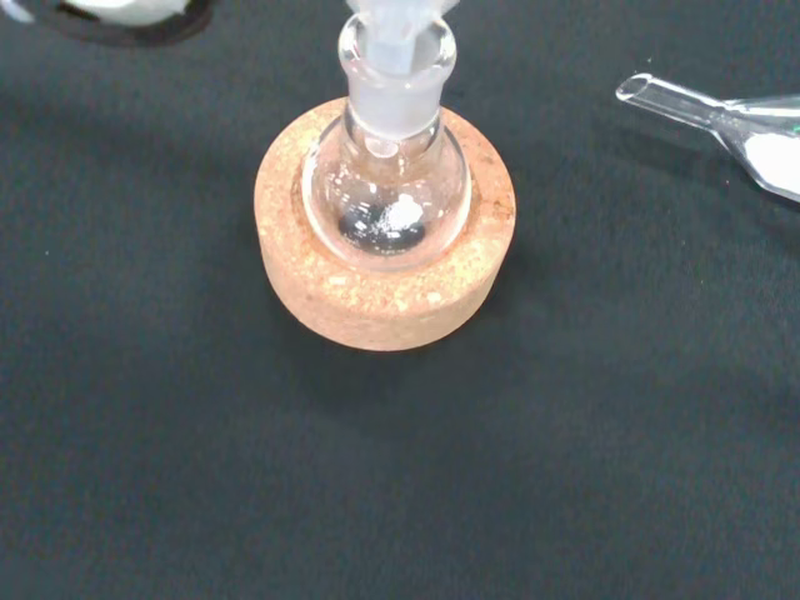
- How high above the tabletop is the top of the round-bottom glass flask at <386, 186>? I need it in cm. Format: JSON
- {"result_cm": 9.2}
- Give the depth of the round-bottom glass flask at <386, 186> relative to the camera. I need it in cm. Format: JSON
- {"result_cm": 20.9}
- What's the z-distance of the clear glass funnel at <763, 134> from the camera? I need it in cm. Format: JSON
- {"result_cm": 27.4}
